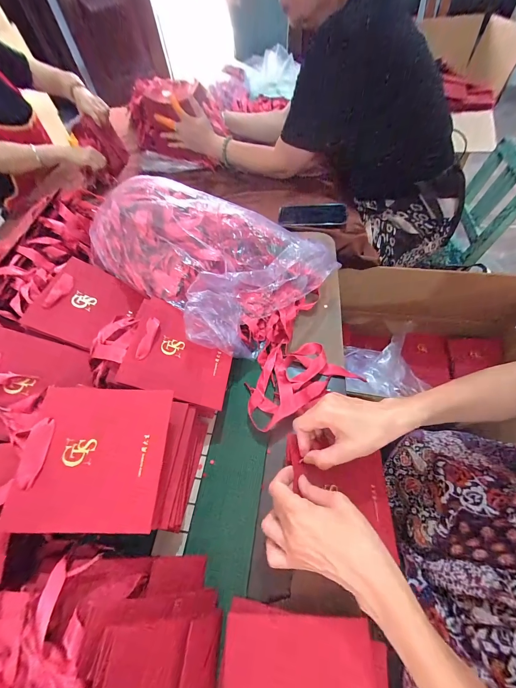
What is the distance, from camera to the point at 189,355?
0.40 meters

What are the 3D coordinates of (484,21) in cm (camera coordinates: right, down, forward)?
(84.2, -119.5, 103.5)

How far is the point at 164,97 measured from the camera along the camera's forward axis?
0.81 metres

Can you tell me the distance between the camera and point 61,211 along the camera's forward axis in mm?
581

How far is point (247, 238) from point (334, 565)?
1.364 ft

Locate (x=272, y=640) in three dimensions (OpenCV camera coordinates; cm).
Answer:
(1.5, 28.7, 25.6)

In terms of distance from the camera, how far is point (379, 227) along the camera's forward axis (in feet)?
2.48

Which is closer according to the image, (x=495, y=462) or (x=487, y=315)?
(x=495, y=462)

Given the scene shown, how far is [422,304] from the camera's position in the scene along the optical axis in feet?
2.53

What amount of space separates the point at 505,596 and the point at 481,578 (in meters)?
0.03

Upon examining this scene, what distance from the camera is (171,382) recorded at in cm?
36.4

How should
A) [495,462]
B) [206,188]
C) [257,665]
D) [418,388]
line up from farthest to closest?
[206,188], [418,388], [495,462], [257,665]

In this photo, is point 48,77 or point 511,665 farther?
point 48,77

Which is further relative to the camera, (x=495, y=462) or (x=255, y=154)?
(x=255, y=154)

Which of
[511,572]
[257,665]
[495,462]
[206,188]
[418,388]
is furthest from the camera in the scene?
[206,188]

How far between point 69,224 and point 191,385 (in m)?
0.48

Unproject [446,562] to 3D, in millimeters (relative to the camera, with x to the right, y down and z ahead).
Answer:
(241, 279, 336)

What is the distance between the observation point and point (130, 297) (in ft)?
1.60

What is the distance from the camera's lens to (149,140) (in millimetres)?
900

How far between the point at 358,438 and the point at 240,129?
3.552 feet

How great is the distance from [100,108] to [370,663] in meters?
1.33

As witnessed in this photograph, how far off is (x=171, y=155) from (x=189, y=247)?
69.1cm

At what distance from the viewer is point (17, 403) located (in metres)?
0.35
